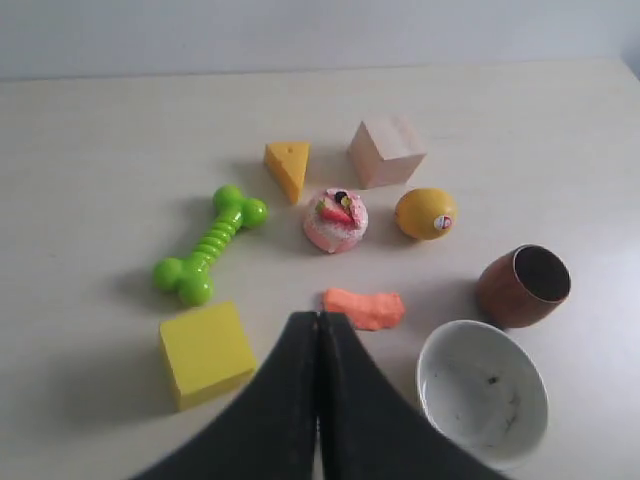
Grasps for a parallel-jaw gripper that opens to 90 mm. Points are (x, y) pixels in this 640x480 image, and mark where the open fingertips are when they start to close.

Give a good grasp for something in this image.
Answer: [[194, 237], [232, 258]]

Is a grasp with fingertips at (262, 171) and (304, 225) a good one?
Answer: No

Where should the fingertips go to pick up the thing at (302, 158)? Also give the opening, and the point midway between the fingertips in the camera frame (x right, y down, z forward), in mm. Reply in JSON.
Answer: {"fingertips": [[270, 182], [316, 161]], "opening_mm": 68, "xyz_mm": [-28, -54, 575]}

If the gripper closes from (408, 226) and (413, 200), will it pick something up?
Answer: No

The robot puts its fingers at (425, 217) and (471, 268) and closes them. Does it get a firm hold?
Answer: No

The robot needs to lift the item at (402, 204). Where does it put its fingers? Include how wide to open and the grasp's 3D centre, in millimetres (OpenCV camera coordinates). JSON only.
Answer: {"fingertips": [[392, 194], [453, 239]], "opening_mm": 85, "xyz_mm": [119, -1, 561]}

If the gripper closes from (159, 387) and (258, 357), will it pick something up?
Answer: Yes

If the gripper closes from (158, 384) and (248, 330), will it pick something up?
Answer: Yes

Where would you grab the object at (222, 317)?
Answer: [[154, 376], [252, 340]]

